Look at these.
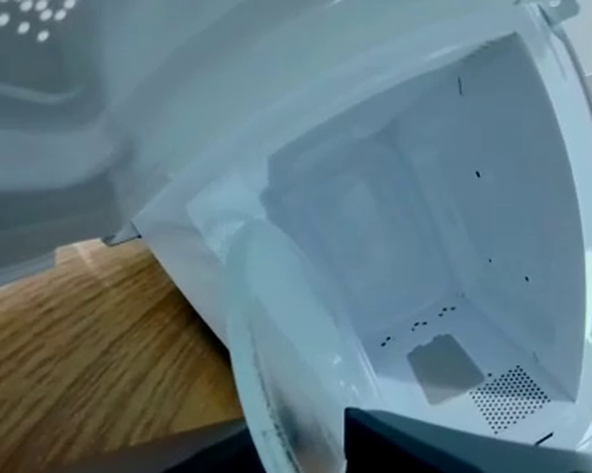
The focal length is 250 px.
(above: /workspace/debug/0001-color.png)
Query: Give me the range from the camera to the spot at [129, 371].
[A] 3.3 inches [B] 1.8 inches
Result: A
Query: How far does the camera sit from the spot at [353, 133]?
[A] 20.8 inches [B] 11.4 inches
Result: B
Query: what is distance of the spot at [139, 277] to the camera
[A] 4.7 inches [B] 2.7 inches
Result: A
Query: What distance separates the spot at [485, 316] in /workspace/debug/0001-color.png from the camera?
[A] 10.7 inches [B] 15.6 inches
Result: A
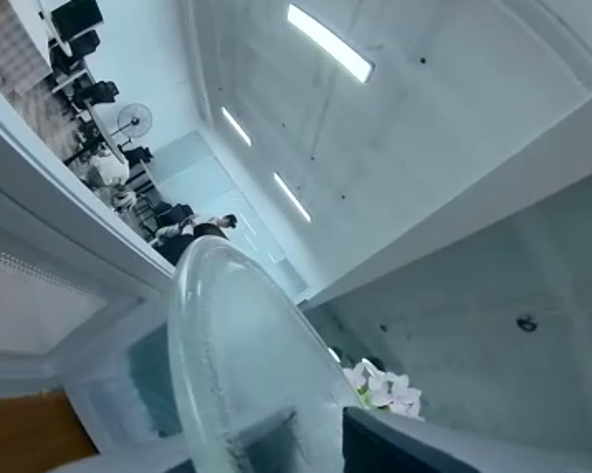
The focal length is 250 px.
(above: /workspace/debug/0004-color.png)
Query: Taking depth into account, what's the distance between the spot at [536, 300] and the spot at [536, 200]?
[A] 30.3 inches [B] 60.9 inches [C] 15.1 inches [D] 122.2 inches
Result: B
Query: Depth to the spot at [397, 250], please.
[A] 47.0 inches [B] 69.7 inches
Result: B
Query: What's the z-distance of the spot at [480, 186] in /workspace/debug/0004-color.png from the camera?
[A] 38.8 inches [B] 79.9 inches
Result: A
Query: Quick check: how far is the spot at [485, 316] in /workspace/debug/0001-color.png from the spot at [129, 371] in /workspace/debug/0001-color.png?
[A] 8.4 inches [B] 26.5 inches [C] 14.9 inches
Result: C
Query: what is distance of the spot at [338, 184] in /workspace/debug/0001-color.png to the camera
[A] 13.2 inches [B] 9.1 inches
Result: A
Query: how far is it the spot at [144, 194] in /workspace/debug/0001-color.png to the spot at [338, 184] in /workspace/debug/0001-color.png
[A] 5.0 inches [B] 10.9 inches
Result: B
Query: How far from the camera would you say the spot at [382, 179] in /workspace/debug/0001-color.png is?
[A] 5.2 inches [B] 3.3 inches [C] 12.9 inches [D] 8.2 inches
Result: C
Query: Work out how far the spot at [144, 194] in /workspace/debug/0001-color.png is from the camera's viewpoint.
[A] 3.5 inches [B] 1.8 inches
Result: A
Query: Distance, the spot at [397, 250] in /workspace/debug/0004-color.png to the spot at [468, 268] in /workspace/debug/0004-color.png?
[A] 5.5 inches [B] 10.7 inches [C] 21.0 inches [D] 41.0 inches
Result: D
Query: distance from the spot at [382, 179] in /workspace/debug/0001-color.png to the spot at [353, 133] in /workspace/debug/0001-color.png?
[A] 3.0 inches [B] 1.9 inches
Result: A
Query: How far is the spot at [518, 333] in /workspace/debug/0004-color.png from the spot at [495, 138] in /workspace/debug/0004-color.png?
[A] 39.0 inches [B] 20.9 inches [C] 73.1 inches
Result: C
